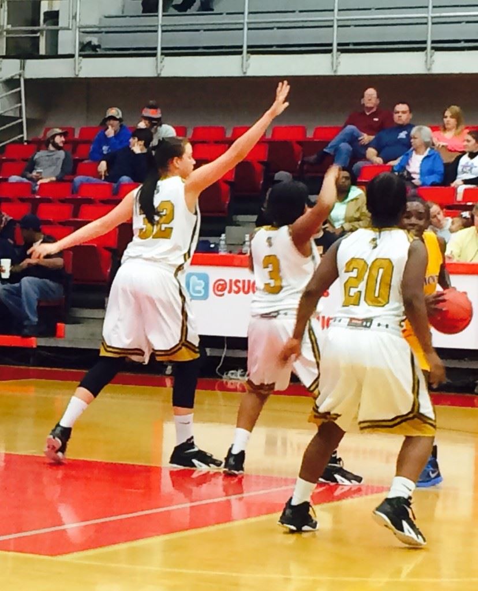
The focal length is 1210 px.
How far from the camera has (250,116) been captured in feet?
58.8

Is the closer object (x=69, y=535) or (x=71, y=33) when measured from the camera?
(x=69, y=535)

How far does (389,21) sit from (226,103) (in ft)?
9.50

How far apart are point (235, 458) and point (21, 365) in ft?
22.3

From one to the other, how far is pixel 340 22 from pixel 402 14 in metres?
1.10

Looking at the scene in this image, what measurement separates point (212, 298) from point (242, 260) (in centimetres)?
50

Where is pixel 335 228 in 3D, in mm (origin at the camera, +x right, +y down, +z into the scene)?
(903, -628, 11297)

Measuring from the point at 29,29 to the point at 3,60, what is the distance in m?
0.91

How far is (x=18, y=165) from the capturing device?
56.1ft

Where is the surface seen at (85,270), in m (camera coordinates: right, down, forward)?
(-1.73, -0.28, 13.68)

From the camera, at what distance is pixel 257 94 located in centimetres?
1781

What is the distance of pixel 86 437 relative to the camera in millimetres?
8203

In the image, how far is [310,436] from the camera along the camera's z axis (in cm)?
846

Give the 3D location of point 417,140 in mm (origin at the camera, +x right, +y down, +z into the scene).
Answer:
(1920, -1666, 13000)

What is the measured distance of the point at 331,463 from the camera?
6.67 meters

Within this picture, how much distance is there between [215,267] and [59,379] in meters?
1.89

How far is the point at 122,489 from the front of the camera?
20.5 feet

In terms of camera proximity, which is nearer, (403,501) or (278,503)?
(403,501)

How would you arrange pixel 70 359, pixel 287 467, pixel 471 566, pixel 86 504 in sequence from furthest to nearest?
pixel 70 359
pixel 287 467
pixel 86 504
pixel 471 566

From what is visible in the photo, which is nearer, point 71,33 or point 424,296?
point 424,296

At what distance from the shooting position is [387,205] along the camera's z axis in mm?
5211

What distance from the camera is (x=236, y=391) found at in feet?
36.8

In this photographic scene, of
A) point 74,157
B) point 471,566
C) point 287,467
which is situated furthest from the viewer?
point 74,157
